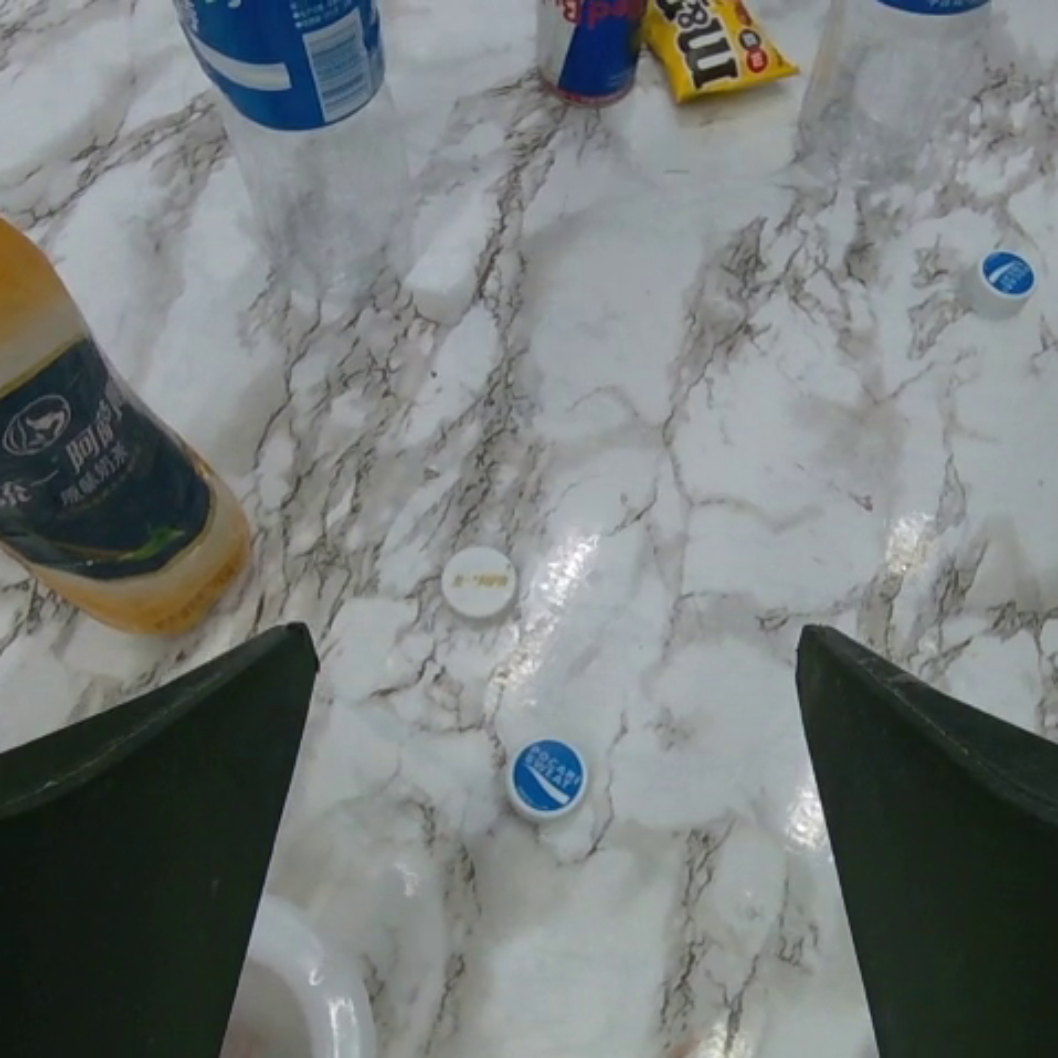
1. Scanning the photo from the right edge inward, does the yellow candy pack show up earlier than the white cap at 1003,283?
no
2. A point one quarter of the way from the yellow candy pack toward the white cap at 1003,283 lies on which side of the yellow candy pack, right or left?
right
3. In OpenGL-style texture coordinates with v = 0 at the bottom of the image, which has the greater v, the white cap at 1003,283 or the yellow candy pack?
the yellow candy pack
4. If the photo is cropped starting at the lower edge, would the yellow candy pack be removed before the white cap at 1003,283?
no
